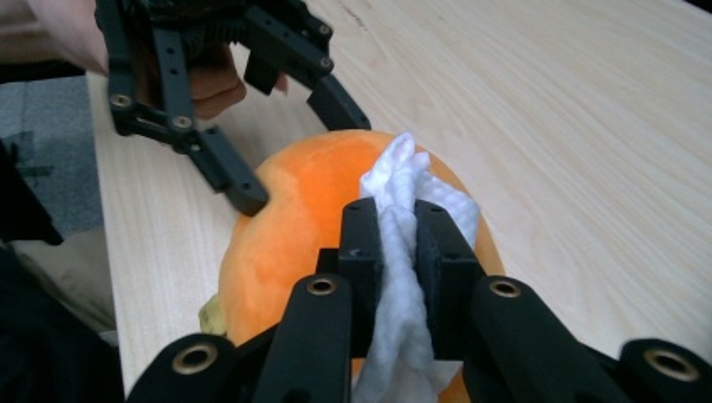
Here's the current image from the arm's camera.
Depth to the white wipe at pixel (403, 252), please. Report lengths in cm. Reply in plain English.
8.6 cm, roughly.
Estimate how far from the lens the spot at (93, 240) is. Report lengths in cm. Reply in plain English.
Roughly 31.7 cm from the viewpoint.
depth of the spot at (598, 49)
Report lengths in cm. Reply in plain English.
The depth is 34.8 cm.
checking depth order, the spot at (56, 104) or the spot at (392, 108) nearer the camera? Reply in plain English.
Closer: the spot at (392, 108)
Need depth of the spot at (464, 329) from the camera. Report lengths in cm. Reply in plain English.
Around 7.1 cm.
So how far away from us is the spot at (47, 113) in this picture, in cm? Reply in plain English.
It's roughly 131.8 cm from the lens.
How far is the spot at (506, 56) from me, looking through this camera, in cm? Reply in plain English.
34.3 cm, roughly.
